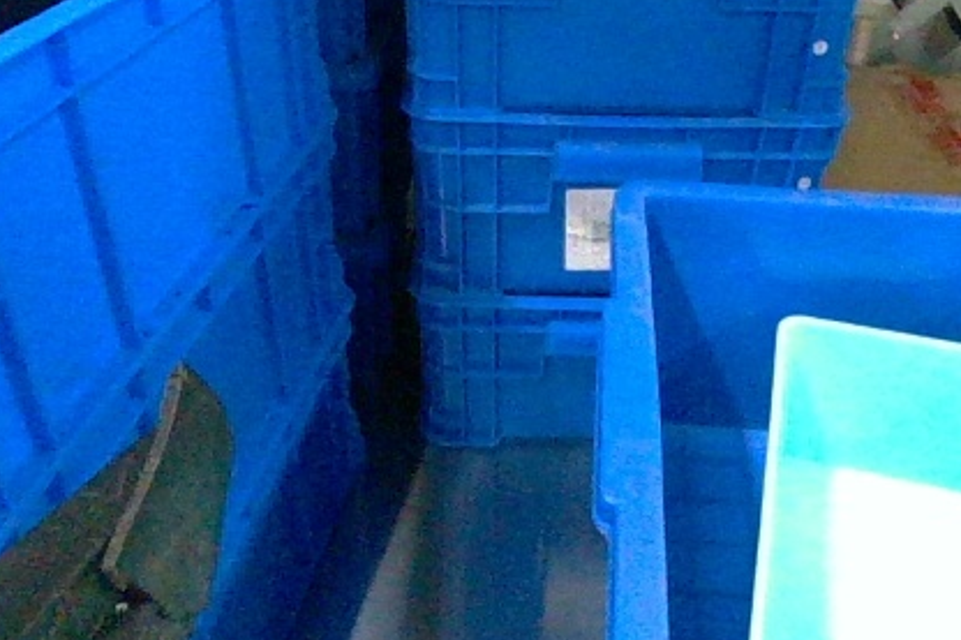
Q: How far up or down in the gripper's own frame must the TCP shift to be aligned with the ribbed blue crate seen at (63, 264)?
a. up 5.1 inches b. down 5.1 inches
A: b
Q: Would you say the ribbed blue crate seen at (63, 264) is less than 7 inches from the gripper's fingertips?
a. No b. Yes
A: a
